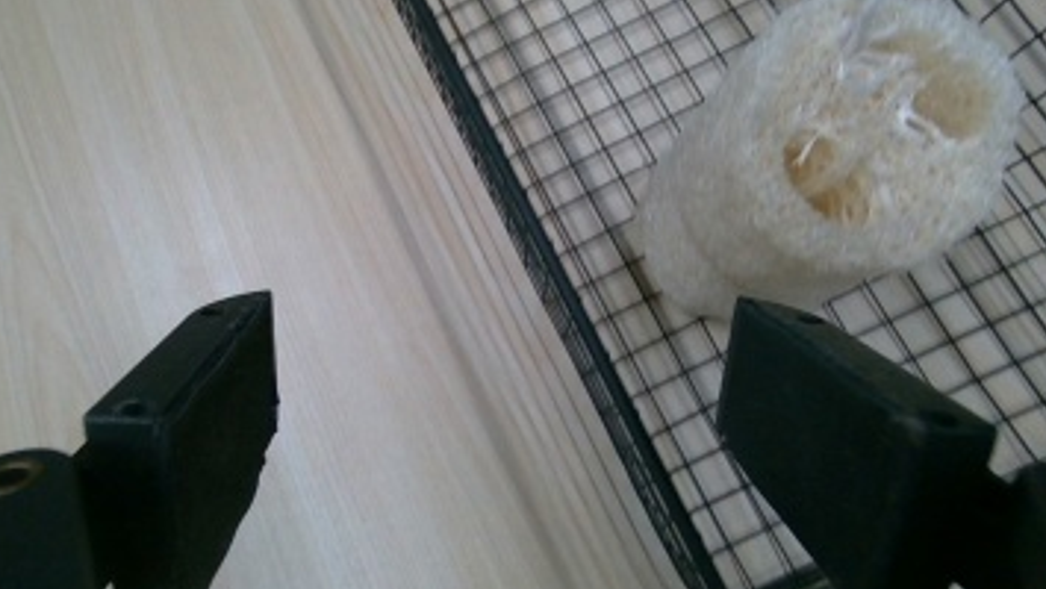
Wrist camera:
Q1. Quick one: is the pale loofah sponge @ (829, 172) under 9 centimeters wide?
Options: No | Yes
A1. Yes

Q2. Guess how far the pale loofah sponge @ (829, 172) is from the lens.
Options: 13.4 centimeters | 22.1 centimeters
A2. 13.4 centimeters

